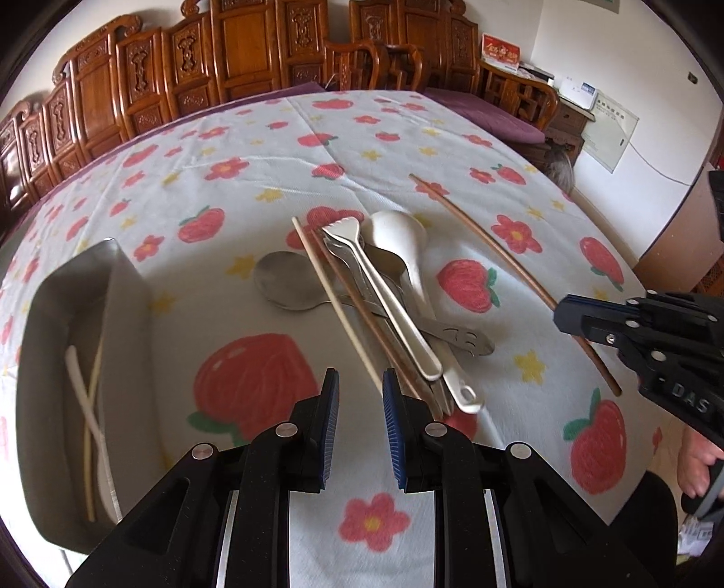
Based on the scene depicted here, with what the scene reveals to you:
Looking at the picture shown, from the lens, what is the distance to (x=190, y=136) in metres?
0.36

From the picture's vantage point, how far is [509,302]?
194 mm

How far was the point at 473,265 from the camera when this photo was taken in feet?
0.70

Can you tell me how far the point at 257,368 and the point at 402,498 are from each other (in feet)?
0.37

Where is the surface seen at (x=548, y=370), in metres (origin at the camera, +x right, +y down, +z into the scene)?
(0.135, 0.045, 0.165)

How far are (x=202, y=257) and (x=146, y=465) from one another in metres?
0.17

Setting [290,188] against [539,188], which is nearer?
[290,188]

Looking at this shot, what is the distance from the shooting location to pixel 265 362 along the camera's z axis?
0.522ft

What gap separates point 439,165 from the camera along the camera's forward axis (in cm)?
30.3

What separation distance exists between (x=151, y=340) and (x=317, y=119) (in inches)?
15.79

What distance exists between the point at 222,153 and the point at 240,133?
0.07 metres

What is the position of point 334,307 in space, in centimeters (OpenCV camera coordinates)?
(-1.7, 0.0, 17.9)

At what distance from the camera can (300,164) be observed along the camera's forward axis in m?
0.28

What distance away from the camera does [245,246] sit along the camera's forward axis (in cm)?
20.9

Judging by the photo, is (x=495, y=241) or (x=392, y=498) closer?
(x=392, y=498)

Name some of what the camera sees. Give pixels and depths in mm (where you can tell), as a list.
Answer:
- pale chopstick (88, 457)
- flowered cloth (281, 149): 305 mm
- metal spoon (283, 281): 190 mm
- brown chopstick (362, 312): 176 mm
- slotted metal handle (466, 339): 169 mm
- white ladle (401, 240): 190 mm

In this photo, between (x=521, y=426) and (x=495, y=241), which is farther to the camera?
(x=495, y=241)

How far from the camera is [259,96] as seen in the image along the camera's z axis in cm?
79.9
